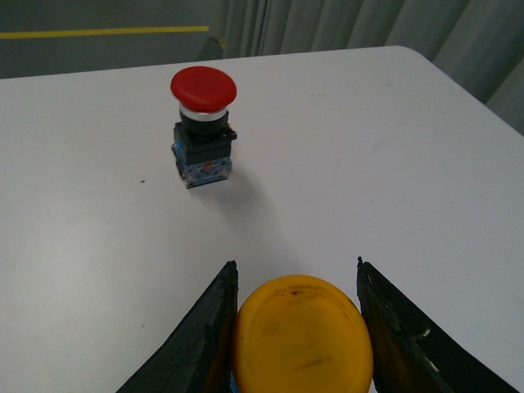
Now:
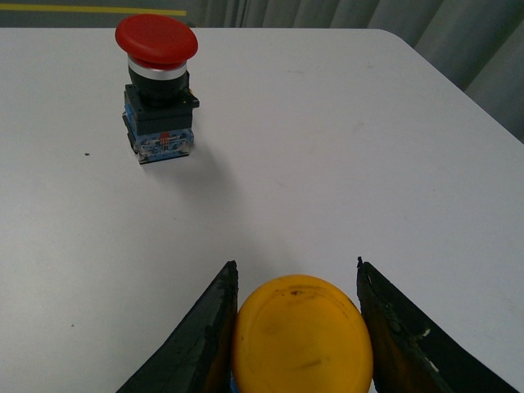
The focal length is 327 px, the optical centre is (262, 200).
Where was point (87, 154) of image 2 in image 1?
[142, 181]
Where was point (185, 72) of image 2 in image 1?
[226, 112]
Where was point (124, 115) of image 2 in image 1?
[173, 147]
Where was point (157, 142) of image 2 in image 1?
[201, 169]
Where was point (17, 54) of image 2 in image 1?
[82, 97]
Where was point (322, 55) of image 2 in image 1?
[343, 76]
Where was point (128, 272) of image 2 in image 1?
[183, 282]
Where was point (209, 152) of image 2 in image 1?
[244, 175]
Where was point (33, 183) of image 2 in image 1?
[103, 208]
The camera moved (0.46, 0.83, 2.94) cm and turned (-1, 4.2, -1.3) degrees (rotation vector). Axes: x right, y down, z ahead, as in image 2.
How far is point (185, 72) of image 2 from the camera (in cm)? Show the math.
Same point in image 1: (226, 112)
Lens distortion: small
With the camera's turn undone = (226, 112) rotated by (1, -4.2, 1.3) degrees = (203, 104)
Disparity in y = 104 - 72 = 32 px
Pixels from centre = 104 - 200 = -96 px
Depth = (focal length × move down - pixels from centre × move ahead) / disparity = (327 × 0.83 - (-96) × 2.94) / 32 = (271.41 - (-282.24)) / 32 = 553.65 / 32 = 17.3 cm
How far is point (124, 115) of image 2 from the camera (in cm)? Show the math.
Same point in image 1: (173, 147)
Lens distortion: small
With the camera's turn undone = (173, 147) rotated by (1, -4.2, 1.3) degrees = (148, 137)
Disparity in x = 148 - 124 = 24 px
Pixels from centre = 148 - 262 = -114 px
Depth = (focal length × move right - pixels from centre × move ahead) / disparity = (327 × 0.46 - (-114) × 2.94) / 24 = (150.42 - (-335.16)) / 24 = 485.58 / 24 = 20.2 cm
